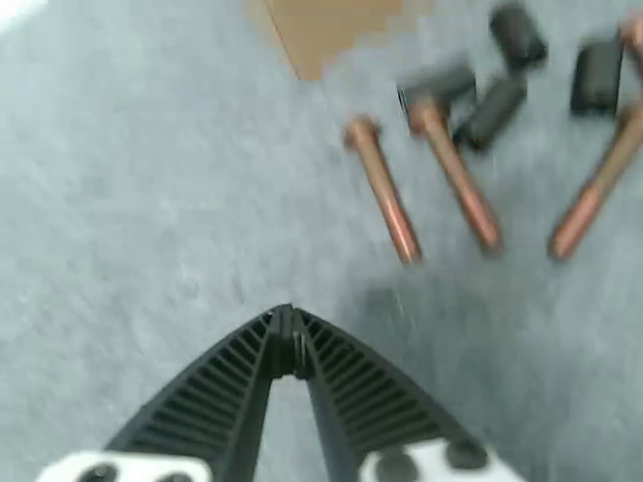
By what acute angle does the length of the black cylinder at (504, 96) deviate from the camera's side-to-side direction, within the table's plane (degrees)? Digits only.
47
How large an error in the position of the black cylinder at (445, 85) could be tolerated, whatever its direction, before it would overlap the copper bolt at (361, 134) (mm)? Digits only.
14
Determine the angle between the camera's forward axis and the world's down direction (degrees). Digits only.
29
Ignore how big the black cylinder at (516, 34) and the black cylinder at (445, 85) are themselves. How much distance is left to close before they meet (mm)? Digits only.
19
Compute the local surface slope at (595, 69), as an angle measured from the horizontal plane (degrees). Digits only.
2
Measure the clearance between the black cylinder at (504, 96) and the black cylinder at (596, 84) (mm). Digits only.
18
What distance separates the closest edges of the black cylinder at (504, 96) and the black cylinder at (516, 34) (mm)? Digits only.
16
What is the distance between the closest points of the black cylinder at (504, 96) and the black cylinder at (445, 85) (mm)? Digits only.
10
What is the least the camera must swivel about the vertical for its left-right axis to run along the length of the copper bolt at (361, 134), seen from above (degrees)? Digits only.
70
